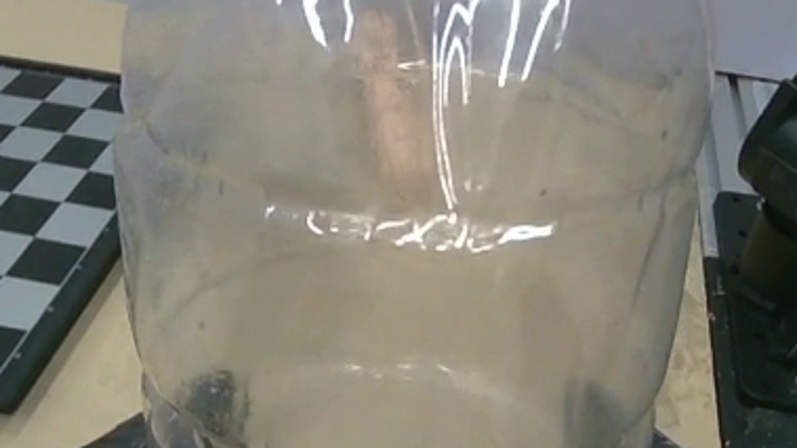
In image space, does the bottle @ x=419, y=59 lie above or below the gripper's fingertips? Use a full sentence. In the frame, the bottle @ x=419, y=59 is above the gripper's fingertips.
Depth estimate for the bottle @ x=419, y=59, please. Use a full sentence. From the lens, the bottle @ x=419, y=59 is about 0.064 m away.
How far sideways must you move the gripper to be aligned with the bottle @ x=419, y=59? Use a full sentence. The lateral offset of the bottle @ x=419, y=59 from the gripper fingertips is 0.006 m to the right.
